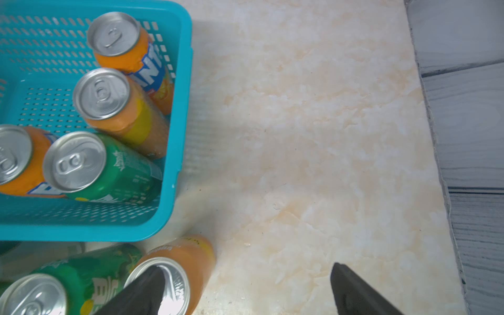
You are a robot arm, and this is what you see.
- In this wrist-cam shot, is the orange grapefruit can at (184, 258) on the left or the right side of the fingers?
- I'd say left.
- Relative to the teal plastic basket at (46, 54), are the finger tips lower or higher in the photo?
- In the photo, the finger tips appear lower than the teal plastic basket at (46, 54).
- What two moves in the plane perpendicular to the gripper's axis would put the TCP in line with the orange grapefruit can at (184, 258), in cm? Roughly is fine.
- It's 6 cm to the left and 5 cm down in the gripper's frame.
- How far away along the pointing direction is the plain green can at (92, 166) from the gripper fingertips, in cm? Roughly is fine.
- Something like 8 cm.
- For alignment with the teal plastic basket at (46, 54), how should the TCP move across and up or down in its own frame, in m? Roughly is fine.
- The in-plane displacement from the gripper axis to the teal plastic basket at (46, 54) amounts to 0.31 m to the left and 0.11 m up.
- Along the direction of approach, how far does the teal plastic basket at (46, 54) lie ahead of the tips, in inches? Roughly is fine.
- About 10 in along the axis.
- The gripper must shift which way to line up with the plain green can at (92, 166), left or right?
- Left, I think.
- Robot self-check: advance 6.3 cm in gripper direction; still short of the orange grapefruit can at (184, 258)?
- no
